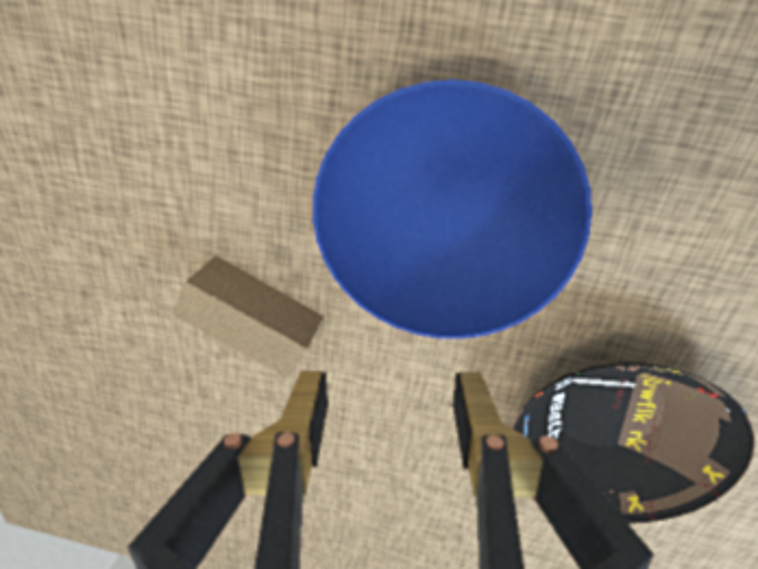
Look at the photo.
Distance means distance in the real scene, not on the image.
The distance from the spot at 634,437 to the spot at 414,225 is 11.4 inches.
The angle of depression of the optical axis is 58 degrees.
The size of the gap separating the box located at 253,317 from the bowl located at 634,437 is 7.1 inches.
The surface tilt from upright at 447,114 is 50 degrees.
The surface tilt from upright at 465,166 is 89 degrees.
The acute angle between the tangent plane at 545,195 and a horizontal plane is 42 degrees.
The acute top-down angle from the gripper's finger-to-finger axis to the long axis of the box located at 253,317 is 29 degrees.
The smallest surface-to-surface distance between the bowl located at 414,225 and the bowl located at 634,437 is 2.5 inches.
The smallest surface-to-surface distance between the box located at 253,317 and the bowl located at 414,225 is 2.7 inches.
